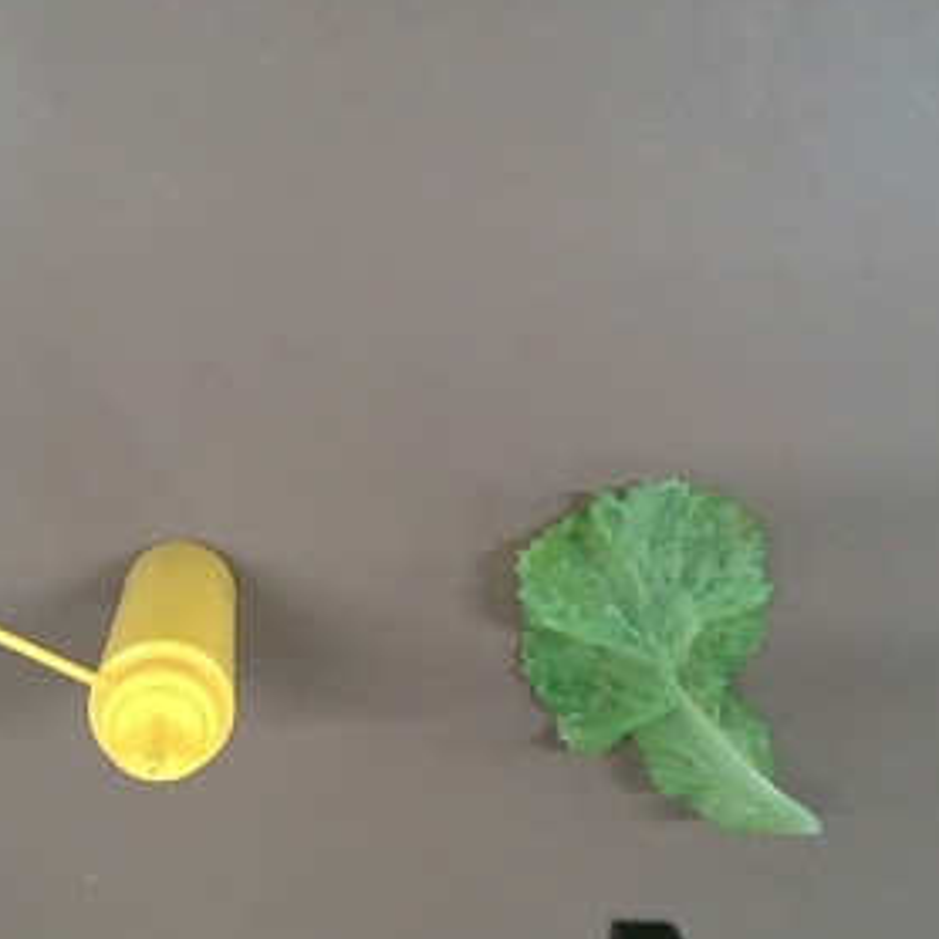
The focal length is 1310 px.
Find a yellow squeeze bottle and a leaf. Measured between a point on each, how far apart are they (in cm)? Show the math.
Yellow squeeze bottle: at (167, 680), depth: about 41.3 cm
Leaf: at (646, 589), depth: about 54.9 cm
Offset across the image: about 18.6 cm
Depth offset = 54.9 - 41.3 = 13.6 cm
Straight-line distance = sqrt(offset across the image^2 + depth offset^2) = sqrt(18.6^2 + 13.6^2) = 23.0 cm
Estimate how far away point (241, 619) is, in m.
0.56
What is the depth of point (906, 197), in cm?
54.3
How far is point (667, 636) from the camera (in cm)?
54.8
